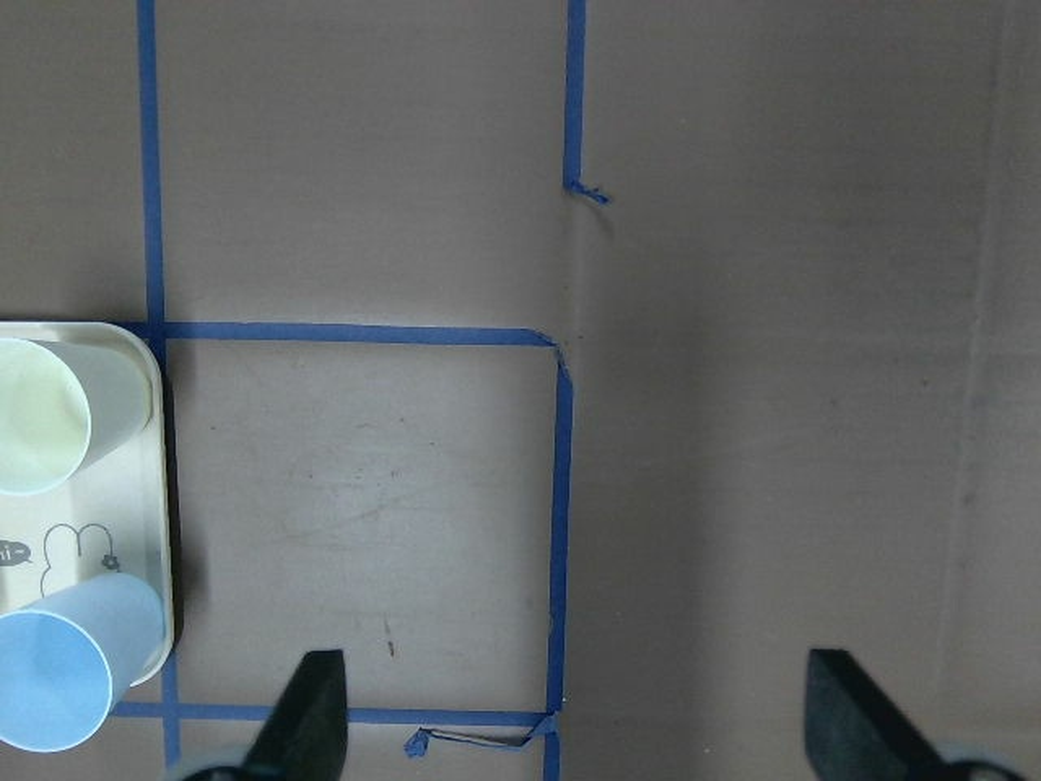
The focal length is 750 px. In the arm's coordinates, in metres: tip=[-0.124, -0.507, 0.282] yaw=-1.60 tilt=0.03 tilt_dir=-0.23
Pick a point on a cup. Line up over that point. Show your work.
Cup: pixel (62, 405)
Going straight down, the gripper lands at: (546, 449)
Gap right in the image: about -0.287 m
Gap up in the image: about 0.032 m
Image right, in the arm's axes = (cos(yaw), sin(yaw)) = (cos(-1.60), sin(-1.60)) = (-0.029, -1.000)
Image up, in the arm's axes = (-sin(yaw), cos(yaw)) = (1.000, -0.029)
Move = gap right * image right + gap up * image up = -0.287 * (-0.029, -1.000) + 0.032 * (1.000, -0.029) = (0.040, 0.286) m
Target = tip + move = (-0.124, -0.507) + (0.040, 0.286) = (-0.084, -0.221) m
Length of the move = sqrt(0.040^2 + 0.286^2) = 0.289 m
Lined up to begin with (within 0.02 m)? 0.289 >= 0.02, so no
